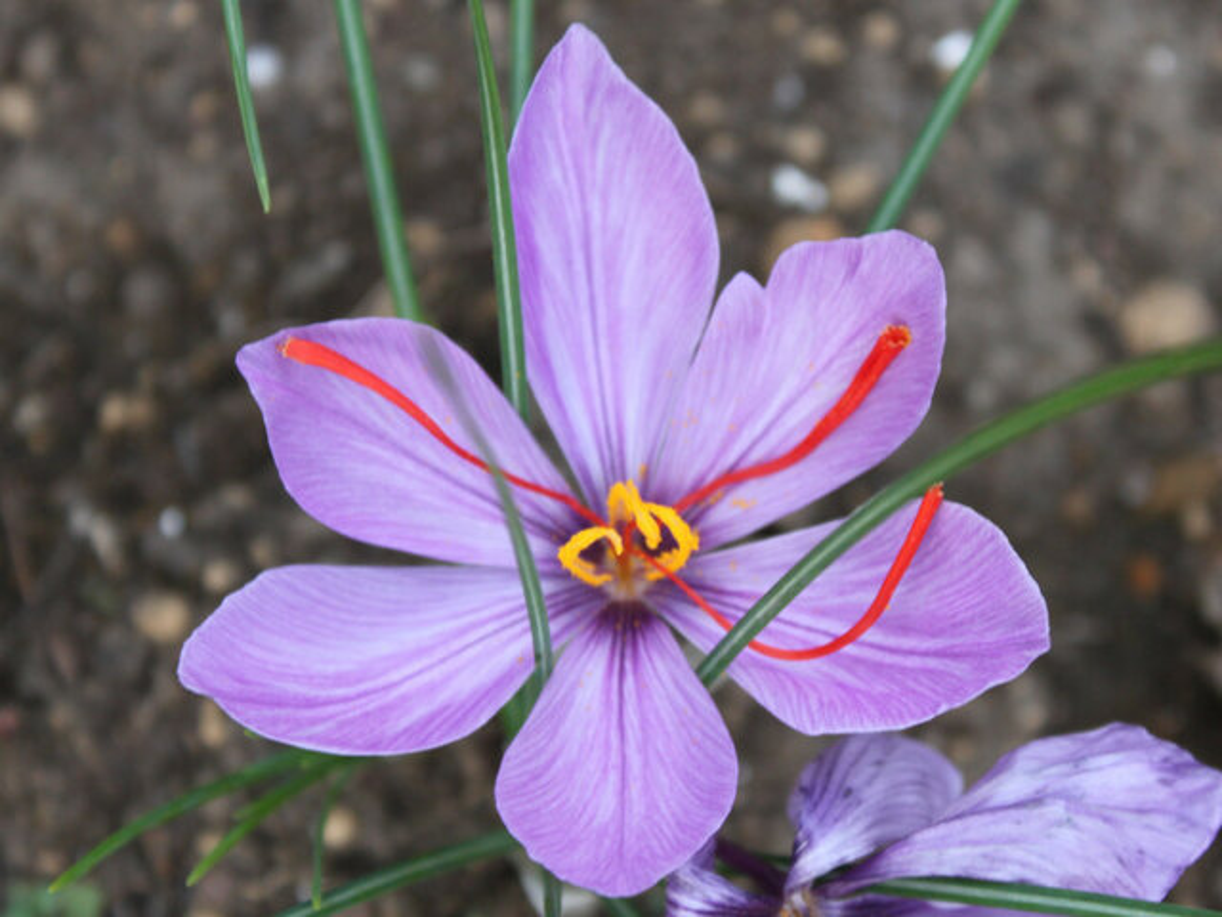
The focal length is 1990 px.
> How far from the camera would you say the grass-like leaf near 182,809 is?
Looks like 15.3 centimeters.
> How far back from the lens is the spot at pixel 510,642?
Around 15.8 centimeters.
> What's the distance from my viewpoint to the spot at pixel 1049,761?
I'd estimate 14.6 centimeters.
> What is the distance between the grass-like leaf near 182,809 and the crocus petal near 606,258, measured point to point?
I get 5.4 centimeters.
